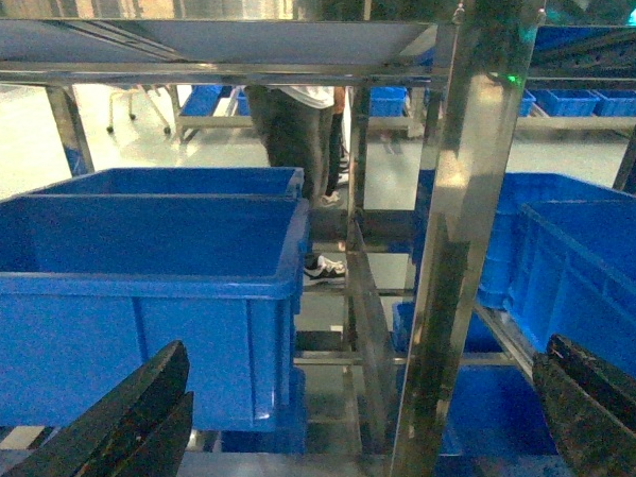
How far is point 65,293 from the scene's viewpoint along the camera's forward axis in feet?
1.194

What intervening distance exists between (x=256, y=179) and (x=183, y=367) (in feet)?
2.915

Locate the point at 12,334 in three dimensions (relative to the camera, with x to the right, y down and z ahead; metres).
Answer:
(-0.276, 0.087, 0.392)

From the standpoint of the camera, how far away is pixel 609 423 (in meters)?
0.076

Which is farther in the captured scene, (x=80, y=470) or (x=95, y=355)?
(x=95, y=355)

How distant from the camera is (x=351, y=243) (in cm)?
98.9

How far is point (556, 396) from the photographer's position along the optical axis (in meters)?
0.091

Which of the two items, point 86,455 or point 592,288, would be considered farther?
point 592,288

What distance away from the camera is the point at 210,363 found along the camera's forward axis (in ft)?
1.311

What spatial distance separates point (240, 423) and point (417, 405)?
19.5 cm

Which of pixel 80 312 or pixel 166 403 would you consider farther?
pixel 80 312

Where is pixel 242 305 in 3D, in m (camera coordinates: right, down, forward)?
(-0.065, 0.058, 0.372)

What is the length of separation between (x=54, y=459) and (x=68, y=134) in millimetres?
1083

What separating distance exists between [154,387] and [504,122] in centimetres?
20.0

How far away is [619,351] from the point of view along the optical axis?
385 mm

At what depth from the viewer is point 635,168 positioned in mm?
976

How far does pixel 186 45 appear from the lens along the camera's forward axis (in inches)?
16.05
